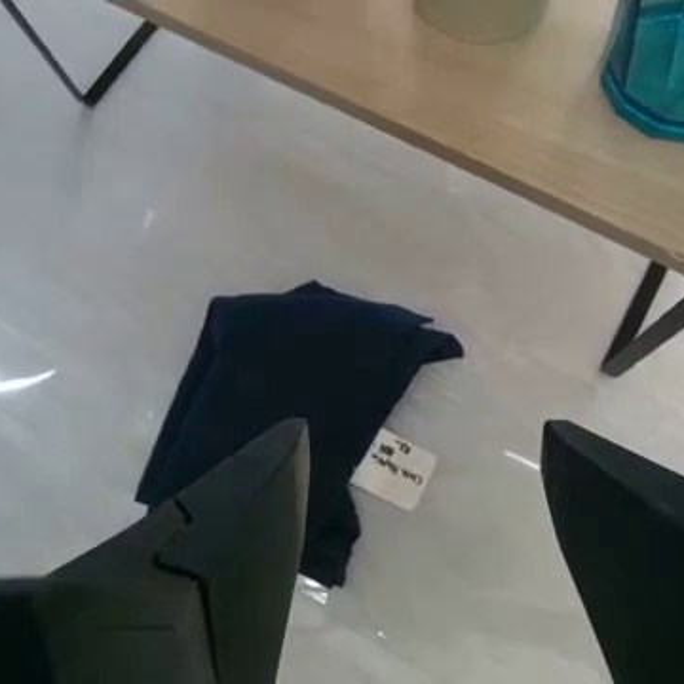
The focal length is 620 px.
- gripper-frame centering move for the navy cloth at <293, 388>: 2 inches left; 3 inches down
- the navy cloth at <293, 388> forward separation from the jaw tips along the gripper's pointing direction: 8 inches
